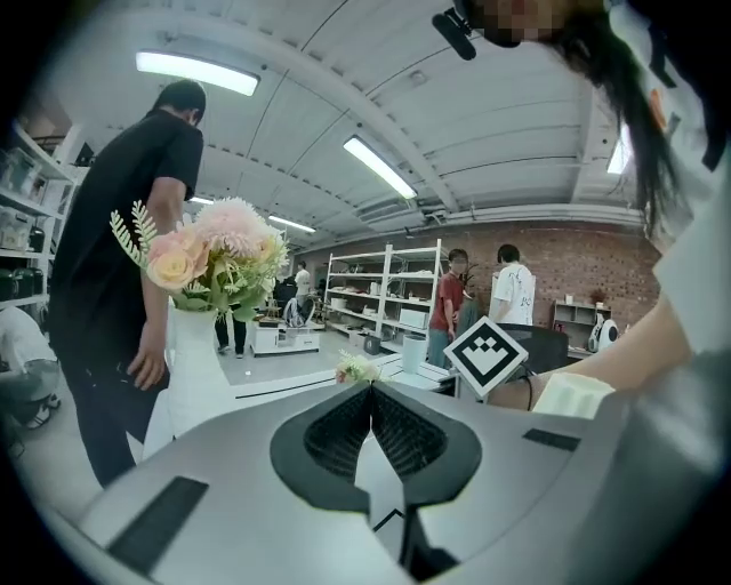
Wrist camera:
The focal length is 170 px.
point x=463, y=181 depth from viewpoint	2.1 m.
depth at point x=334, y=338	3.5 m.
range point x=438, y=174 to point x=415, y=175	0.3 m.
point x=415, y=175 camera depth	2.3 m.
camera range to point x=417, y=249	2.7 m.
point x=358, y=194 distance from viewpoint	3.1 m.
